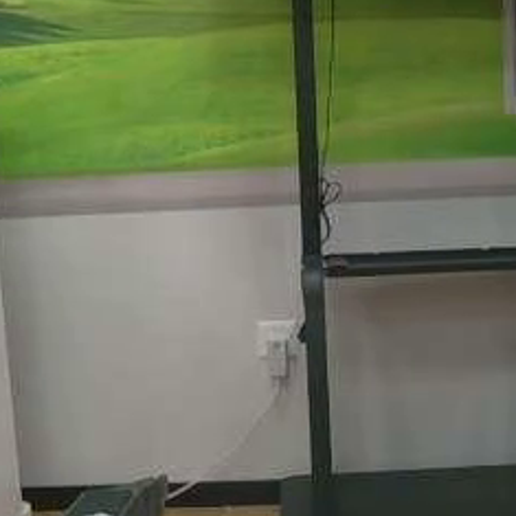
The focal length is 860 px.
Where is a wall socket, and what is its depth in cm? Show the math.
Position in the image: (275, 332)
Edge pixels: (278, 321), (278, 380)
Apparent span = 380 - 321 = 59 px
Real span: about 13.4 cm
Depth = focal length * real span / apparent span = 860 * 13.4 / 59 = 195.3 cm
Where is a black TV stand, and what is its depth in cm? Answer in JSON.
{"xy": [479, 514], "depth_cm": 171.4}
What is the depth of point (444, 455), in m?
2.007
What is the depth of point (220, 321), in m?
1.959
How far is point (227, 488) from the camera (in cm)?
201.7
